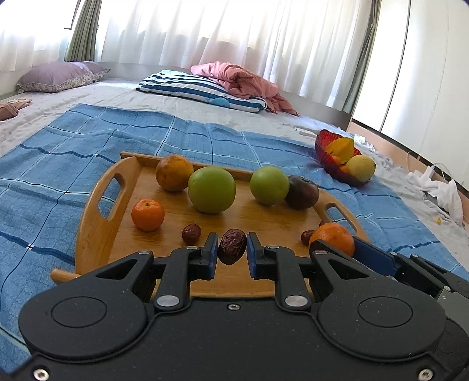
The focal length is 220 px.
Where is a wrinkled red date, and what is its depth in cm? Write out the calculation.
Pixel: (232, 246)
Endpoints: (228, 265), (236, 228)
Size in the image = sqrt((236 - 228)**2 + (265 - 228)**2) = 38 px
Actual size ~ 2.4 cm
Depth = focal length * actual size / size in the image = 220 * 2.4 / 38 = 13.9 cm
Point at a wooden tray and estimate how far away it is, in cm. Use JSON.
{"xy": [97, 231], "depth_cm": 17.9}
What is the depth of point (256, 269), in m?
0.10
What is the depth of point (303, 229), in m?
0.30
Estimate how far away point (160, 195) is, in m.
0.29
